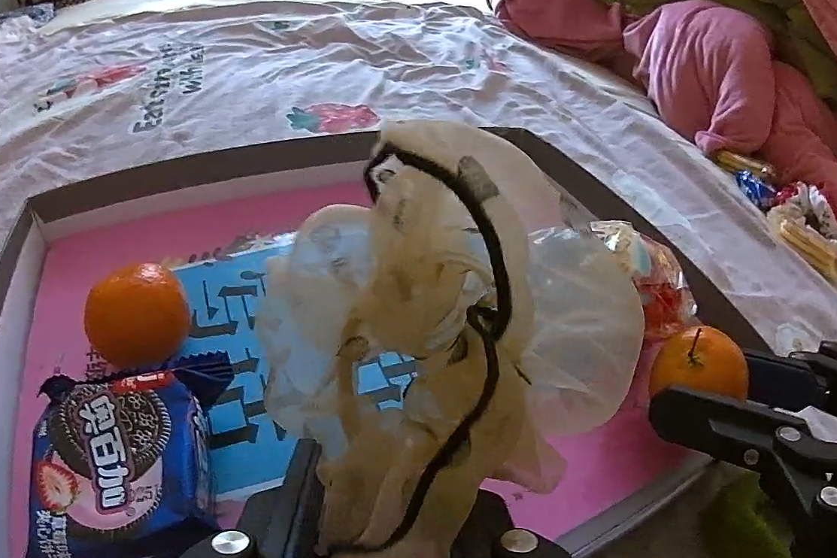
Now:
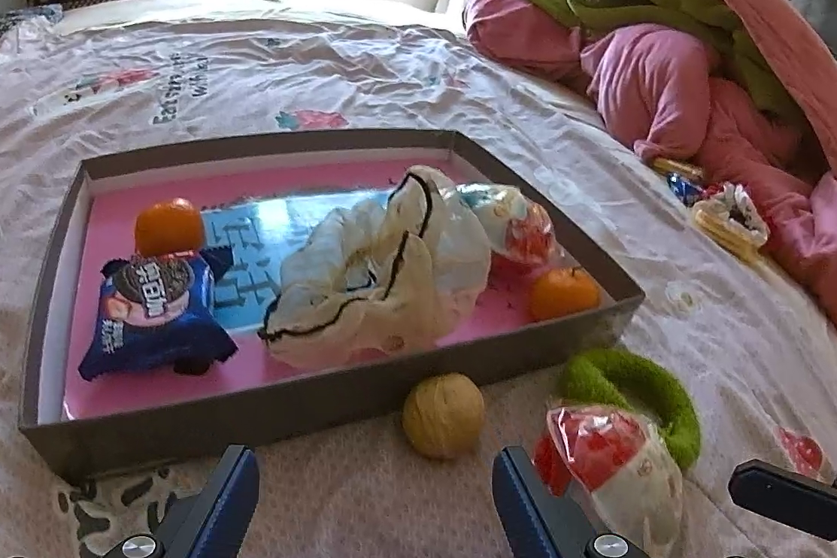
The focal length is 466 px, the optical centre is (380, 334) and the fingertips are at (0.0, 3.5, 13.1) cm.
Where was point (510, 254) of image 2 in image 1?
[640, 332]
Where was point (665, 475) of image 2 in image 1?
out of view
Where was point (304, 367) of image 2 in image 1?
out of view
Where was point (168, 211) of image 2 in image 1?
[130, 289]
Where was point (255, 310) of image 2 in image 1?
[274, 452]
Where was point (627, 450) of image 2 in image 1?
out of view
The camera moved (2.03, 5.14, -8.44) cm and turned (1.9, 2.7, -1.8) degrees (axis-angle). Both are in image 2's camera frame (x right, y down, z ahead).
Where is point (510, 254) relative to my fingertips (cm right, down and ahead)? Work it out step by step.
Same point in image 1: (640, 332)
Lens distortion: too large to triangulate
Depth ≈ 24.0 cm
Right of the camera ≈ 7.0 cm
Down from the camera ≈ -4.3 cm
Offset = (right, down, depth) - fingertips = (7.0, -4.3, 24.0) - (0.0, 3.5, 13.1) = (7.0, -7.8, 10.9) cm
Between the fingers? no
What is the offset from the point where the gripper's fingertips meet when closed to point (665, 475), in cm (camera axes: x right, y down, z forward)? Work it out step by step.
Same point in image 1: out of view, so can't triangulate
Depth ≈ 12.8 cm
Right of the camera ≈ 9.5 cm
Down from the camera ≈ 4.7 cm
Offset = (right, down, depth) - fingertips = (9.5, 4.7, 12.8) - (0.0, 3.5, 13.1) = (9.5, 1.2, -0.3) cm
Between the fingers? no
